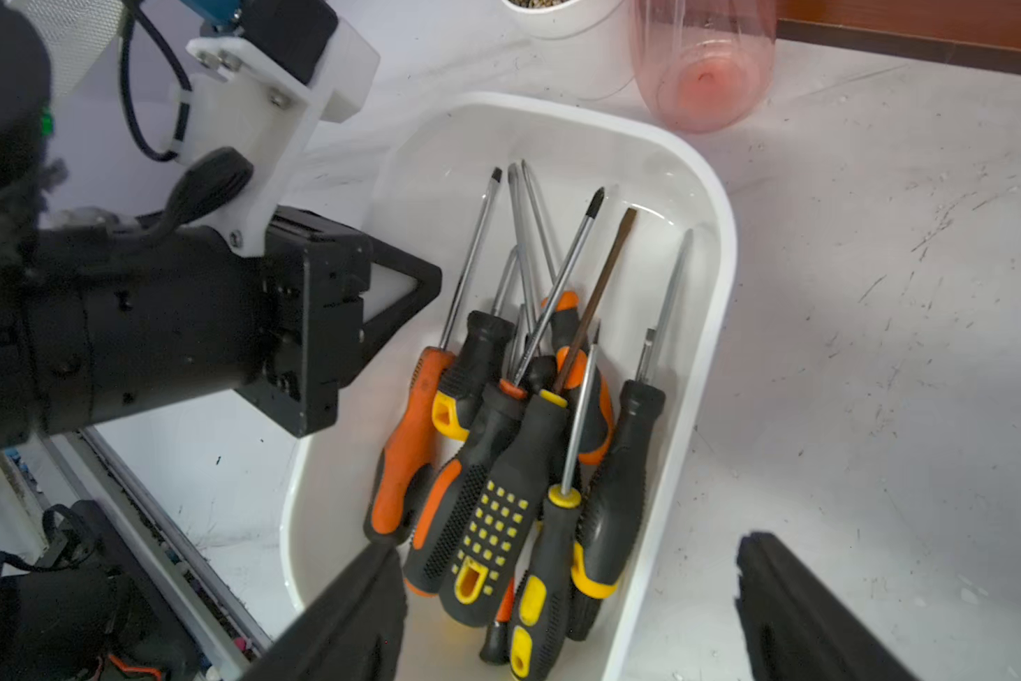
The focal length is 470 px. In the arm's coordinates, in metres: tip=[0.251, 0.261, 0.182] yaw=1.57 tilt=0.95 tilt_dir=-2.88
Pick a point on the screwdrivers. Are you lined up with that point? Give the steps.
Screwdrivers: at (529, 431)
Going straight down, the gripper lands at: (653, 553)
Offset right in the picture ≈ -0.052 m
Offset up in the picture ≈ 0.044 m
Picture right, in the arm's axes = (cos(yaw), sin(yaw)) = (cos(1.57), sin(1.57)) = (0.001, 1.000)
Picture up, in the arm's axes = (-sin(yaw), cos(yaw)) = (-1.000, 0.001)
Move = offset right × picture right + offset up × picture up = -0.052 × (0.001, 1.000) + 0.044 × (-1.000, 0.001) = (-0.044, -0.052) m
New position = tip + move = (0.251, 0.261) + (-0.044, -0.052) = (0.207, 0.209) m
Distance to move = √((-0.044)² + (-0.052)²) = 0.068 m
Lined up (within 0.02 m)? 0.068 ≥ 0.02, so no
